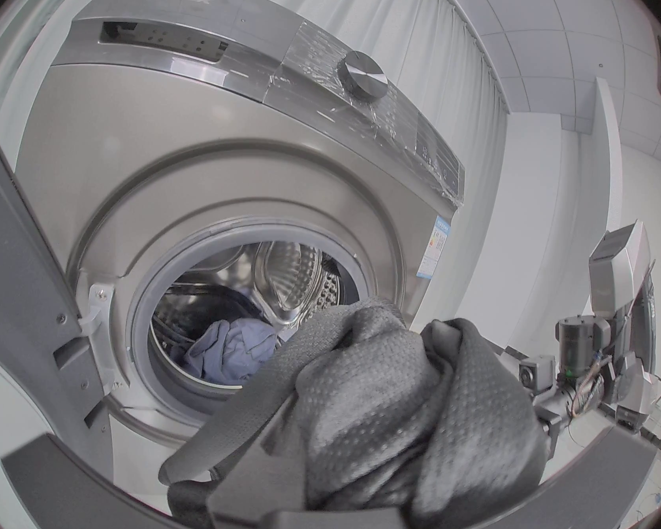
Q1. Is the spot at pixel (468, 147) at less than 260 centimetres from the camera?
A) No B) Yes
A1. B

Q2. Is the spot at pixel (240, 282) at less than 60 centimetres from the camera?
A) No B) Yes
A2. B

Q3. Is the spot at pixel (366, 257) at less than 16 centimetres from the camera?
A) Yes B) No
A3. B

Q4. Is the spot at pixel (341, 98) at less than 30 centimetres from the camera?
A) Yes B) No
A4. A

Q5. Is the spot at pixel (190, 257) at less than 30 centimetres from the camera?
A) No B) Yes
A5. B

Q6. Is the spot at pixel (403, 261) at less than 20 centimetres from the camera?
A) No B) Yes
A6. A

